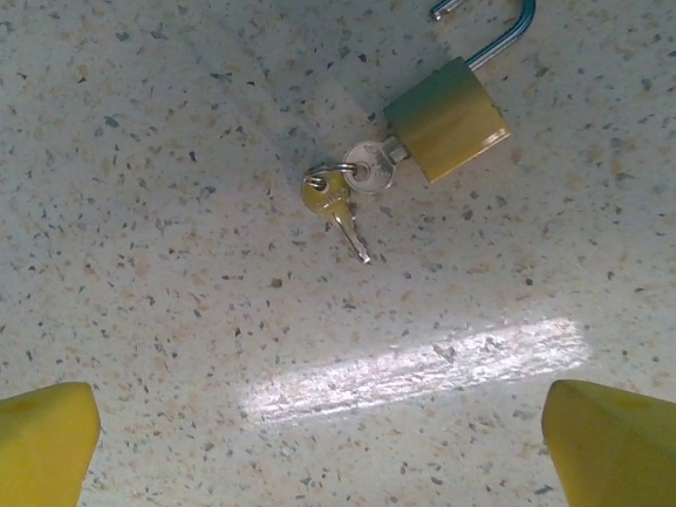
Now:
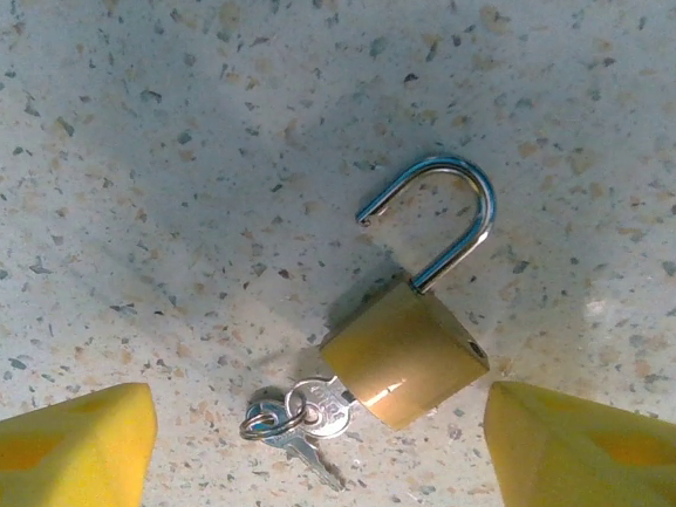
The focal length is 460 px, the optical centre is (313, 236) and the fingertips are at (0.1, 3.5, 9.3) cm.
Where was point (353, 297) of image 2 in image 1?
[412, 83]
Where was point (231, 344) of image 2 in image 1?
[304, 117]
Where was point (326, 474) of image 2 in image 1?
[356, 244]
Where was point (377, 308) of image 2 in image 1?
[435, 78]
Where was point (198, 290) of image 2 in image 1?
[289, 66]
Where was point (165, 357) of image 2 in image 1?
[245, 125]
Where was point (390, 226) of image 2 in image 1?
[452, 27]
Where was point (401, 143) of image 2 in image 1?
out of view
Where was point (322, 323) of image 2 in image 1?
[383, 104]
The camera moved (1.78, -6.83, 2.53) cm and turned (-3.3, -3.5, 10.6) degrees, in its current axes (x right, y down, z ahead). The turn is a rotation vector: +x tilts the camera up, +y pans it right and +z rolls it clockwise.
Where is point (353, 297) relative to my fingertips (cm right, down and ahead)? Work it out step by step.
In image 1: (412, 83)
Lens distortion: small
Corrected for the turn = (412, 83) rotated by (3.3, 3.5, -10.6) degrees = (411, 32)
Shift in y = 32 - 297 = -265 px
Pixels from centre = 32 - 236 = -204 px
Depth = (focal length * move down - pixels from centre * move ahead) / shift = (460 * (-6.83) - (-204) * 2.53) / (-265) = (-3141.8 - (-516.12)) / (-265) = -2625.68 / (-265) = 9.9 cm
Right of the camera = (x - centre x) * depth / focal length = (353 - 313) * 9.9 / 460 = 0.9 cm
Down from the camera = (y - centre y) * depth / focal length = (297 - 236) * 9.9 / 460 = 1.3 cm
From the fingertips = (right, down, depth) - fingertips = (0.9, 1.3, 9.9) - (0.1, 3.5, 9.3) = (0.8, -2.2, 0.6) cm
Between the fingers? maybe
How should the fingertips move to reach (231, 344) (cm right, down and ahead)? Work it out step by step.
In image 1: (304, 117)
Lens distortion: small
Corrected for the turn = (304, 117) rotated by (3.3, 3.5, -10.6) degrees = (307, 90)
Shift in y = 90 - 344 = -254 px
Pixels from centre = 90 - 236 = -146 px
Depth = (focal length * move down - pixels from centre * move ahead) / shift = (460 * (-6.83) - (-146) * 2.53) / (-254) = (-3141.8 - (-369.38)) / (-254) = -2772.42 / (-254) = 10.9 cm
Right of the camera = (x - centre x) * depth / focal length = (231 - 313) * 10.9 / 460 = -1.9 cm
Down from the camera = (y - centre y) * depth / focal length = (344 - 236) * 10.9 / 460 = 2.6 cm
From the fingertips = (right, down, depth) - fingertips = (-1.9, 2.6, 10.9) - (0.1, 3.5, 9.3) = (-2.0, -0.9, 1.6) cm
Between the fingers? no
